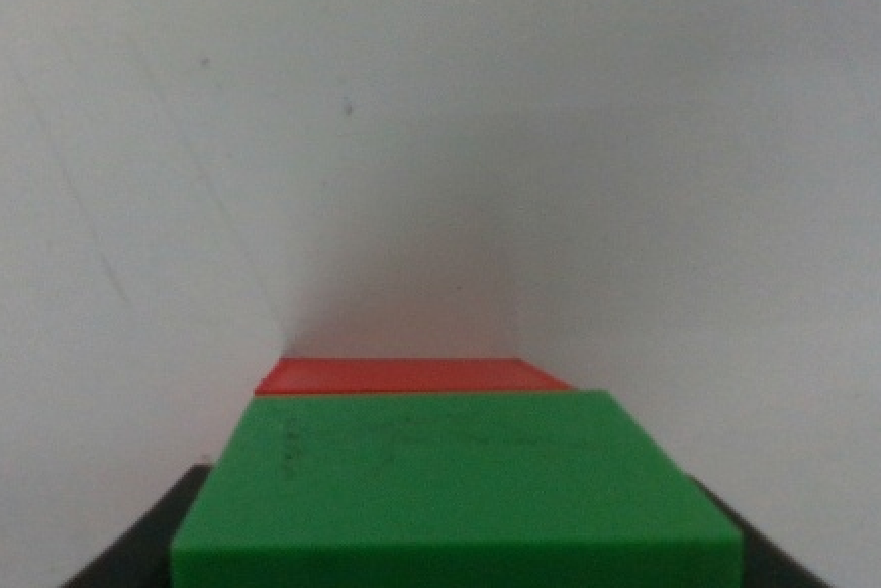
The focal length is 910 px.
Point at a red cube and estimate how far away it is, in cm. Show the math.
Pixel: (411, 374)
Endpoints: (265, 377), (556, 377)
Size in the image = 556 − 265 = 291 px
Actual size ≈ 5.7 cm
Distance from the camera = focal length × actual size / size in the image = 910 × 5.7 / 291 = 17.8 cm
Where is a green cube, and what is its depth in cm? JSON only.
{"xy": [457, 528], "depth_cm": 8.7}
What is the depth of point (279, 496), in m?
0.094
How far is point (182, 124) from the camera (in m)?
0.178
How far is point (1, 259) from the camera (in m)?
0.178
